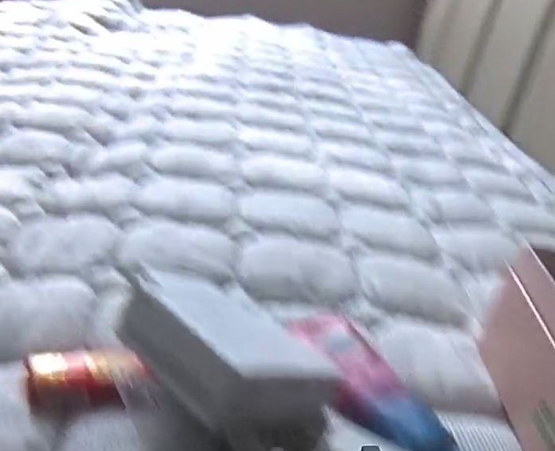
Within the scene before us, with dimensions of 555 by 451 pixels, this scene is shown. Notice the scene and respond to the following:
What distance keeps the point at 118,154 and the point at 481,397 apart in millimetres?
337

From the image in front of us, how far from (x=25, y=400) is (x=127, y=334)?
0.179 feet

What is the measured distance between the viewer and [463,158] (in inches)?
24.15

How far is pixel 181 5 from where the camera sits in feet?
6.563

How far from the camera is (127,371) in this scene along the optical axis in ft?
0.779

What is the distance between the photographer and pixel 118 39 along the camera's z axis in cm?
87.3

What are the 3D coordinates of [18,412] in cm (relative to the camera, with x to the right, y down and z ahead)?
(-10.7, 7.2, 21.8)

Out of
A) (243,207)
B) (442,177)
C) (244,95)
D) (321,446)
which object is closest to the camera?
(321,446)

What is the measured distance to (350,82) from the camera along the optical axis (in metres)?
0.826

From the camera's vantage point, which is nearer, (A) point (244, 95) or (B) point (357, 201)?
(B) point (357, 201)

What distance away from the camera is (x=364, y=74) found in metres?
0.895

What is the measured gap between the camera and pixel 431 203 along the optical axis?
0.488 metres

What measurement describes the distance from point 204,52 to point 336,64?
215mm

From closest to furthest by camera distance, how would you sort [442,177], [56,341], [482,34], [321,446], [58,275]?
[321,446] < [56,341] < [58,275] < [442,177] < [482,34]

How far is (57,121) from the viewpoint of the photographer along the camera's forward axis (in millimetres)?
519

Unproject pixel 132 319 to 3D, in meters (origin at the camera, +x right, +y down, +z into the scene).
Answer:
(-0.057, 0.036, 0.226)

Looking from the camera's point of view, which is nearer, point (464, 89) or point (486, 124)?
point (486, 124)

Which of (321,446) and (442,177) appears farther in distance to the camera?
(442,177)

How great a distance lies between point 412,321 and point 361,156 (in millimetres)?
263

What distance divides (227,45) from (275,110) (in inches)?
13.12

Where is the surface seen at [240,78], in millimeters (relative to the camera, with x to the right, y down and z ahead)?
(-48, -187, 742)

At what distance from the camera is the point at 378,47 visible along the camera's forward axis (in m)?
1.182

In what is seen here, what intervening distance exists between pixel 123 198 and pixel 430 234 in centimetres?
22.3
